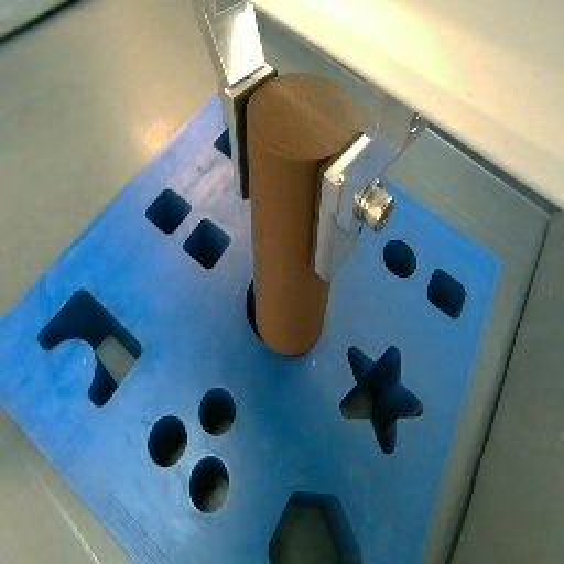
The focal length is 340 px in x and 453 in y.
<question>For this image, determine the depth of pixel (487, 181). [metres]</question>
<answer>0.33 metres</answer>
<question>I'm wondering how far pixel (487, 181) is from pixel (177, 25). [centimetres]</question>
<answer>35 centimetres</answer>
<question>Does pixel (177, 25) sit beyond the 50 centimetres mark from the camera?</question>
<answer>no</answer>
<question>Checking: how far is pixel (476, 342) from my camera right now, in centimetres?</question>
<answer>21 centimetres</answer>
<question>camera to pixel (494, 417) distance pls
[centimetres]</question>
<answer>24 centimetres</answer>
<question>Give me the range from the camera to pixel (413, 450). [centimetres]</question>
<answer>18 centimetres</answer>
